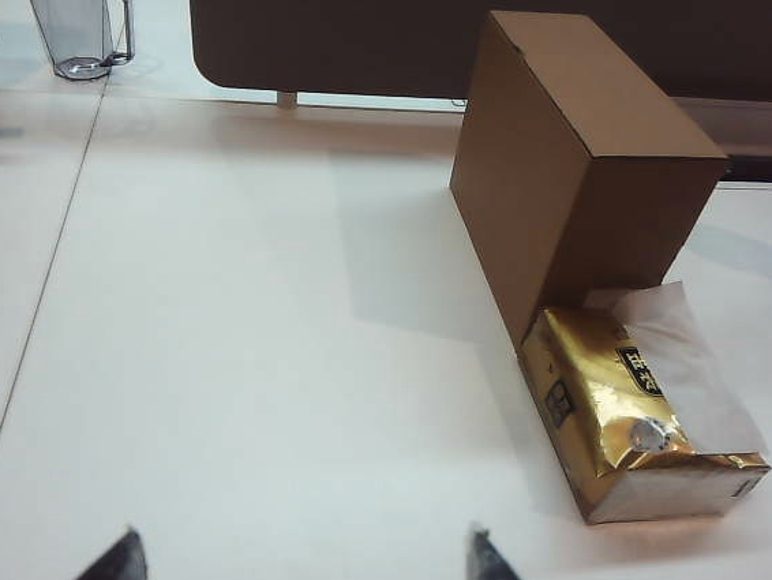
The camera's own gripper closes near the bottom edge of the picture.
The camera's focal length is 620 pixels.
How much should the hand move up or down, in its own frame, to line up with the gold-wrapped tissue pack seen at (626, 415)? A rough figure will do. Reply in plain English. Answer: The up/down move of the end effector in its own frame that lines it up with the gold-wrapped tissue pack seen at (626, 415) is 6 inches down.
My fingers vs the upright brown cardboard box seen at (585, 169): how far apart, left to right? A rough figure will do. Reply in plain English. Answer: About 5 inches to the right.
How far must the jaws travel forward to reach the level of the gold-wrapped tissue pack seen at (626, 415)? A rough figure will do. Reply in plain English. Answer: Approximately 9 inches.
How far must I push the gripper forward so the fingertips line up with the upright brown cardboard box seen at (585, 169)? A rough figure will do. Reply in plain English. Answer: The upright brown cardboard box seen at (585, 169): 12 inches.
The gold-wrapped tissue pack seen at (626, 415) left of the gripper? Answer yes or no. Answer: No
